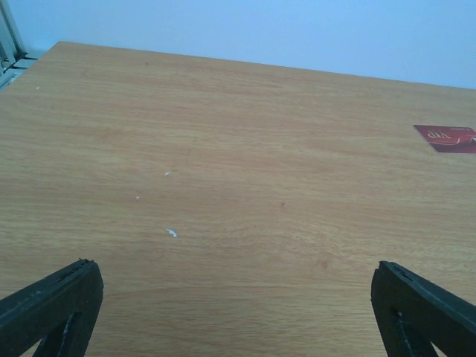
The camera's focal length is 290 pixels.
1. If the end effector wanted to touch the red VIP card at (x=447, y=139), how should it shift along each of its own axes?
Right: 25.1 centimeters, down: 4.0 centimeters, forward: 26.6 centimeters
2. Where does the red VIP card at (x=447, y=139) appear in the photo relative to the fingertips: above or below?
Above
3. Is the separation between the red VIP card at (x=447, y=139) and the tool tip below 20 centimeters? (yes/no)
No
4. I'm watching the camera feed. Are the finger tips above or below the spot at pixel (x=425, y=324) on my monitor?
Above
